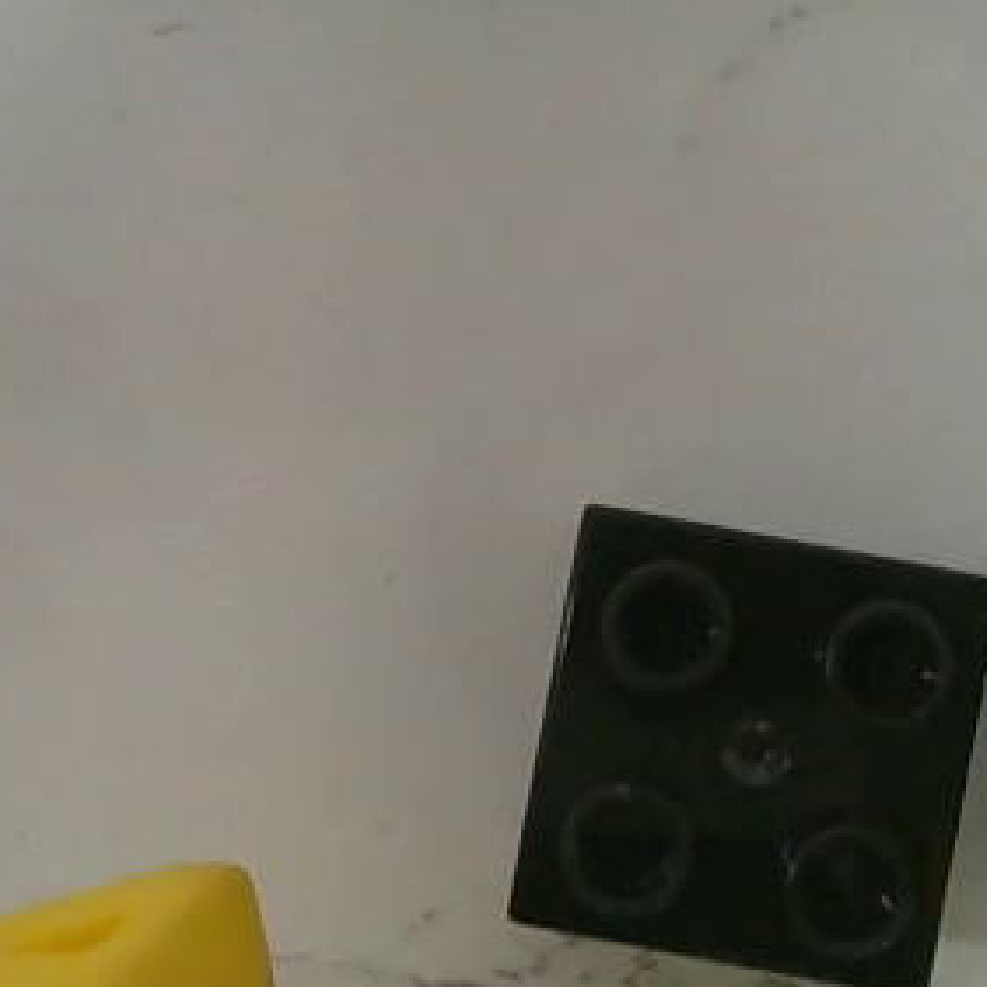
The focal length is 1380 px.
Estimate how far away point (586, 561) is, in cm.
10.1
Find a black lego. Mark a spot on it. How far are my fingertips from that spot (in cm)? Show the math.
Where the fingertips would meet: pixel (695, 942), depth ~ 9.5 cm
Black lego: pixel (757, 799), depth ~ 10.0 cm
Forward = object depth - fingertip depth = 10.0 - 9.5 = 0.5 cm
Right of the fingertips ~ 0.5 cm
Down from the fingertips ~ -0.9 cm
Total distance = sqrt(forward**2 + right**2 + down**2) = sqrt(0.5**2 + 0.5**2 + (-0.9)**2) = 1.1 cm
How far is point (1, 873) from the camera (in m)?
0.120
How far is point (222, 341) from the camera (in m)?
0.122
